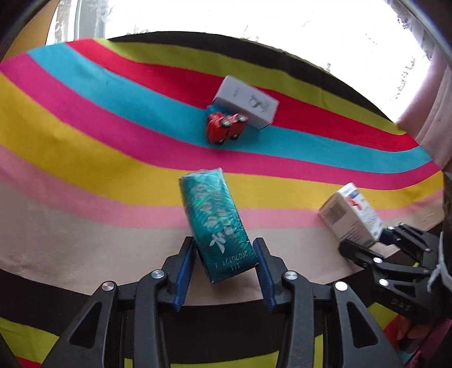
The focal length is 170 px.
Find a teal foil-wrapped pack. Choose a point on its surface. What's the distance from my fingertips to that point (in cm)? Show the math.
Where the fingertips would meet: pixel (223, 238), depth ≈ 13.1 cm
Teal foil-wrapped pack: pixel (225, 249), depth ≈ 9.3 cm
Ahead = object depth - fingertip depth = 9.3 - 13.1 = -3.8 cm
Right of the fingertips ≈ 0.1 cm
Down from the fingertips ≈ -0.3 cm
Distance = √(ahead² + right² + down²) = √((-3.8)² + 0.1² + (-0.3)²) = 3.8 cm
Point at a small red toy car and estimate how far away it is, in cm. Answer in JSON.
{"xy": [223, 127], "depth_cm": 18.8}
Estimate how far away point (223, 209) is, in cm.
9.8
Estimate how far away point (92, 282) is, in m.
0.094
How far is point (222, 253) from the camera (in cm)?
9.3
